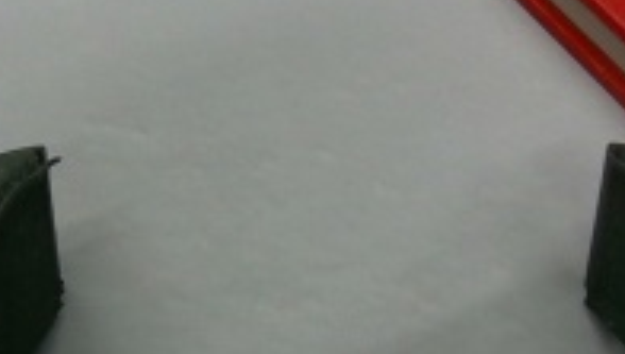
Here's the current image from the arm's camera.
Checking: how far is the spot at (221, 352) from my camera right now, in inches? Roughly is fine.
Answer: 4in.
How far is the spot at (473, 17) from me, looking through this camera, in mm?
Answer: 128mm.
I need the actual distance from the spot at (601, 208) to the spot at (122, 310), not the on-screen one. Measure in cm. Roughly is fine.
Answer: 7cm.
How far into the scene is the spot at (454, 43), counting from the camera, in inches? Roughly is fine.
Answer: 5in.
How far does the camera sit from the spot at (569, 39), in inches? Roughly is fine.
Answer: 5in.
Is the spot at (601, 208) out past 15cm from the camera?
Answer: No.
